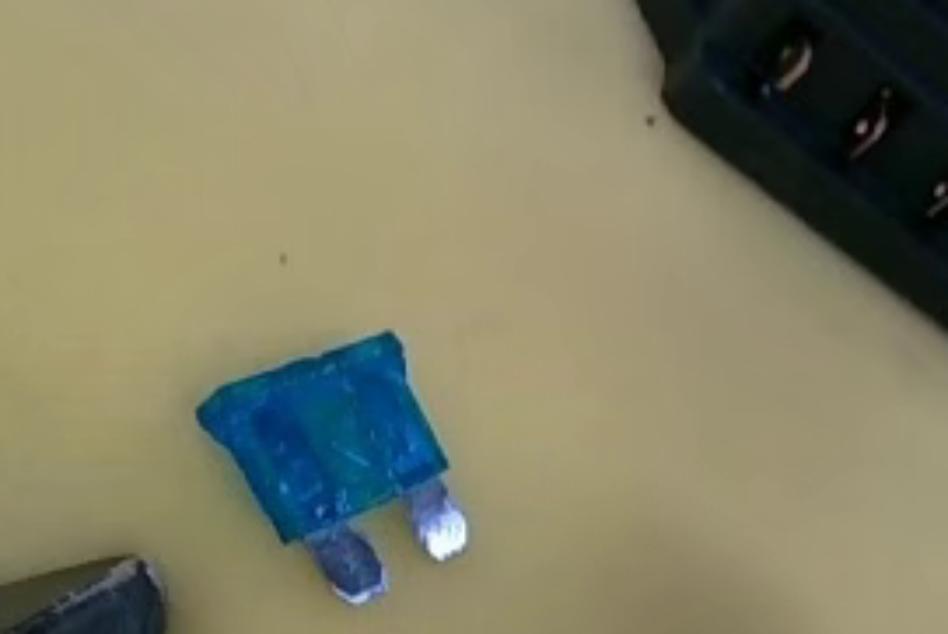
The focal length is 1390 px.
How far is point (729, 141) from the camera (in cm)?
18.2
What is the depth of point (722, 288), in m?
0.170
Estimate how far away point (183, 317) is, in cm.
11.2
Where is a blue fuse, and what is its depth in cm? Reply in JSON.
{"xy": [330, 436], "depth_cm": 11.0}
